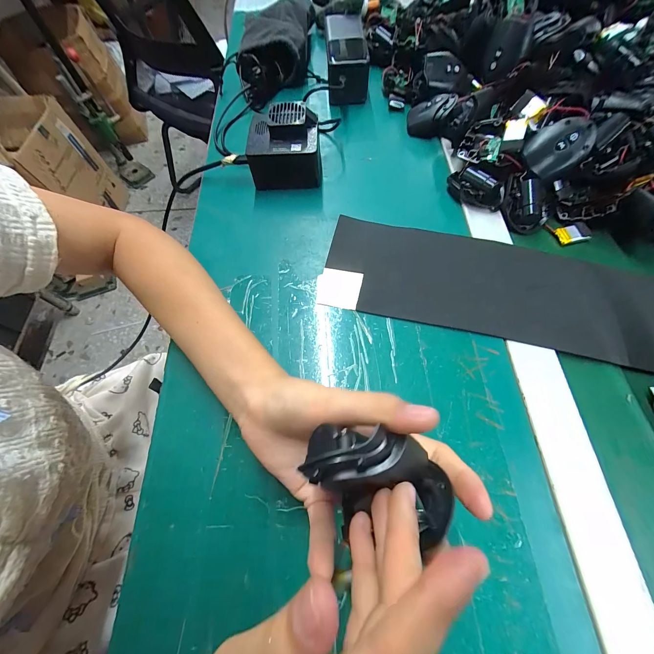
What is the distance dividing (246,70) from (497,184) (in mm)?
380

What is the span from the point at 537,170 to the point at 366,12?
39.9 cm

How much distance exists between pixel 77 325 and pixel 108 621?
3.579ft

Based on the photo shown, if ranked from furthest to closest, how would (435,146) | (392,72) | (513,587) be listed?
(392,72) > (435,146) > (513,587)

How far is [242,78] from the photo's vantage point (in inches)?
17.12

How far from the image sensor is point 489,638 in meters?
0.178

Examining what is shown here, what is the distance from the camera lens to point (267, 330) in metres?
0.273

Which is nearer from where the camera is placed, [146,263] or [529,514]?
[529,514]

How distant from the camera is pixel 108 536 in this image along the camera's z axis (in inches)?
12.73

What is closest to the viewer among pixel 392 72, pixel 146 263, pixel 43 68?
pixel 146 263

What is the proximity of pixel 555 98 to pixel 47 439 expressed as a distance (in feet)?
1.798

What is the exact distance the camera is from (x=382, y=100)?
0.414 meters

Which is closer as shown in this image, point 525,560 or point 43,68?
point 525,560

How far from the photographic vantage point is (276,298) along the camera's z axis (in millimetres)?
286

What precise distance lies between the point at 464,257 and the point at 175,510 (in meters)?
0.326

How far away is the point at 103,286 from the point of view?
3.667ft

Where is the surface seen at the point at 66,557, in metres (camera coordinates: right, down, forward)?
(-0.245, 0.217, 0.272)

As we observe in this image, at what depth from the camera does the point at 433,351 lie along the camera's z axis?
255 mm

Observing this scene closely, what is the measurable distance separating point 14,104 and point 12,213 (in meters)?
1.366

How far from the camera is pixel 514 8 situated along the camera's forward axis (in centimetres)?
35.4

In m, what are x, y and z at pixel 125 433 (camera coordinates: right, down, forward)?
(-0.250, 0.132, 0.359)

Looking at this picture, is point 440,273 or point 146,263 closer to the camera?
point 146,263

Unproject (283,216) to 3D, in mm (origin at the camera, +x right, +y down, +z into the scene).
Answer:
(-51, -129, 339)
